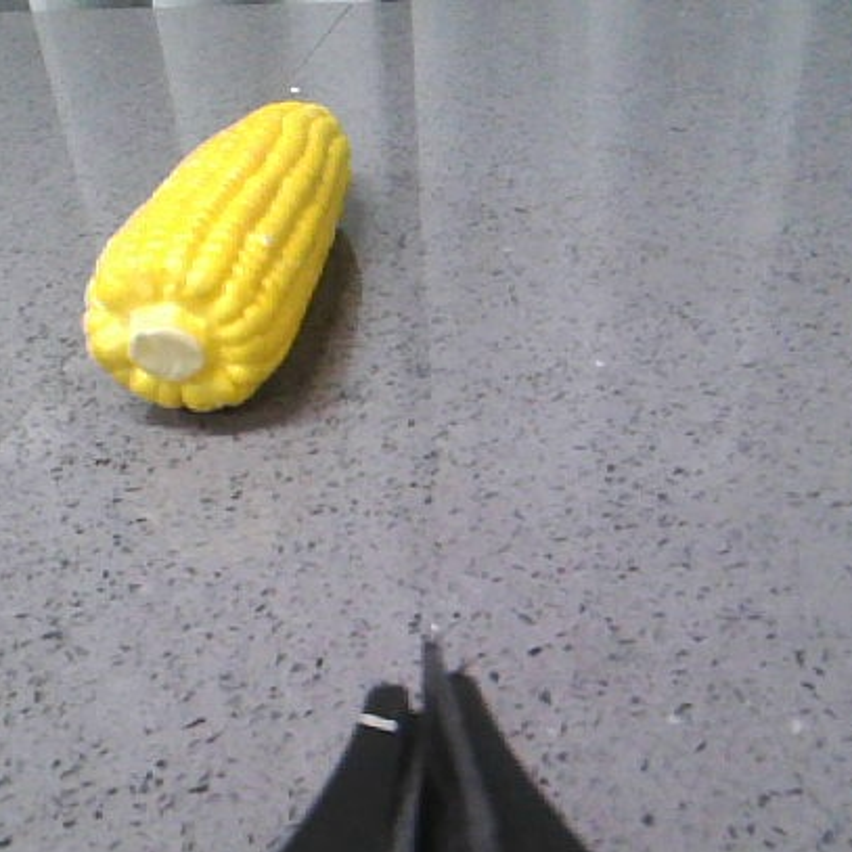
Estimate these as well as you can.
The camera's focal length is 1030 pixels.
Query: If I'm the end effector, what's the offset to the corn from my fingertips?
[1] 51 mm left / 30 mm up / 137 mm forward
[2] 51 mm right / 30 mm down / 137 mm forward
[3] 51 mm left / 30 mm down / 137 mm forward
[4] 51 mm right / 30 mm up / 137 mm forward
Result: [1] 51 mm left / 30 mm up / 137 mm forward
